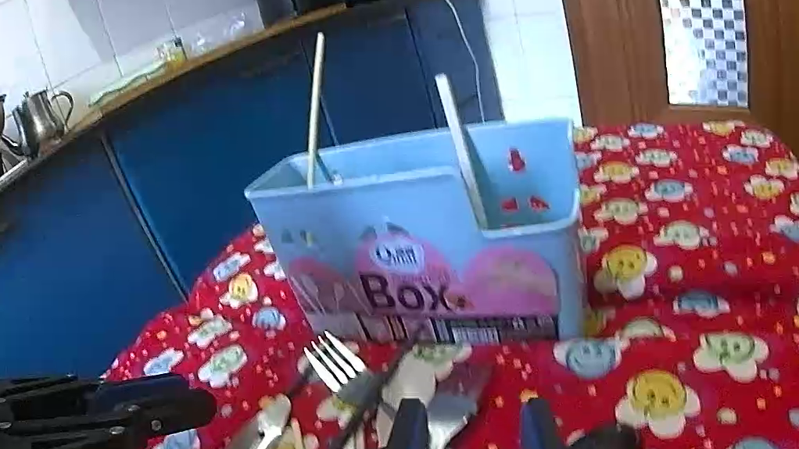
breadth of the light blue utensil box ... 12.3 centimetres
the dark spoon at pixel 614,445 distance to camera ... 19.4 centimetres
